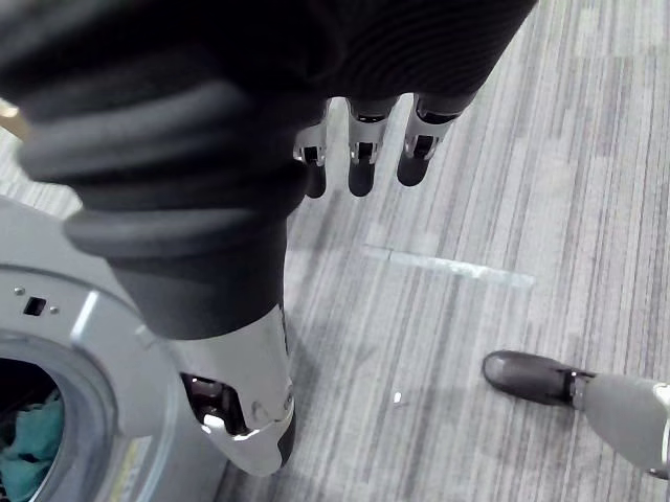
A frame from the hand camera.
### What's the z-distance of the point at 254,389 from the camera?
2.6 inches

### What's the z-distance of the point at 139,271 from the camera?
2.1 inches

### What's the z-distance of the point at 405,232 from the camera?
25.5 inches

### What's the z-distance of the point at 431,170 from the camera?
26.5 inches

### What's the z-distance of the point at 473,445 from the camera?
19.6 inches

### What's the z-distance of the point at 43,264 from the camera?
12.0 inches

